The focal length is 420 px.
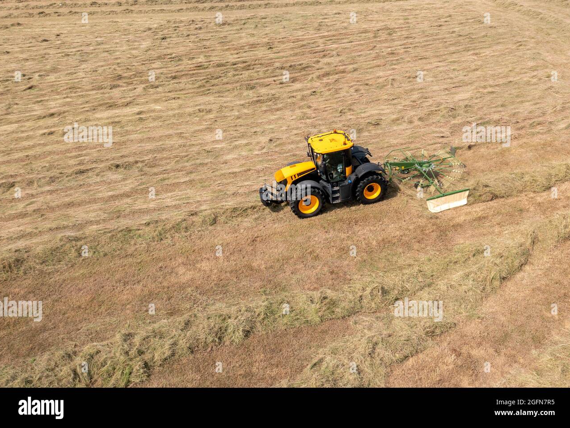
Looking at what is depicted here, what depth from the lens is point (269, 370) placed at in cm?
741

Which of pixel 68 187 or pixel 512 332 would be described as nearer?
pixel 512 332

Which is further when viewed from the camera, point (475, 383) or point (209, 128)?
point (209, 128)

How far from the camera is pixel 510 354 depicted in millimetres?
7329

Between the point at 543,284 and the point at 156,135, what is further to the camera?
the point at 156,135

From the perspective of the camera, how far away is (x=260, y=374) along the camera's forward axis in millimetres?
7345

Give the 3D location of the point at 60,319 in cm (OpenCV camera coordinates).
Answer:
(-454, 214, 859)

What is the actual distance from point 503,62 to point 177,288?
63.1 feet

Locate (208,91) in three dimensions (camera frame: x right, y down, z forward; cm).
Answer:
(-344, -553, 1909)

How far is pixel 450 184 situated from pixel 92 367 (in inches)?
388

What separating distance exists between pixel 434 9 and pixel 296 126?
1897cm

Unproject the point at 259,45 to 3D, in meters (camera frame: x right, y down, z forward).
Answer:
(-1.42, -9.33, 23.54)

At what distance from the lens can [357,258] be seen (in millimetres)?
9767

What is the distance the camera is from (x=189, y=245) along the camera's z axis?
34.5 ft

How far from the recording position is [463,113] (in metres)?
16.2

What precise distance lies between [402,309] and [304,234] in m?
3.22

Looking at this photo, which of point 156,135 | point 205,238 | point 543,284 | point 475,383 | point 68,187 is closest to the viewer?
point 475,383

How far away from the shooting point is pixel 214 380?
24.0 feet

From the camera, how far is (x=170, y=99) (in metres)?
18.4

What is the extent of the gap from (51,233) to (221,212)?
4345 millimetres

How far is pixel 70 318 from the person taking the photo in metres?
8.63

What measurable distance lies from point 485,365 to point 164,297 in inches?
248

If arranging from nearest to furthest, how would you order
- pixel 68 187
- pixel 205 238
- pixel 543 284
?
pixel 543 284 → pixel 205 238 → pixel 68 187
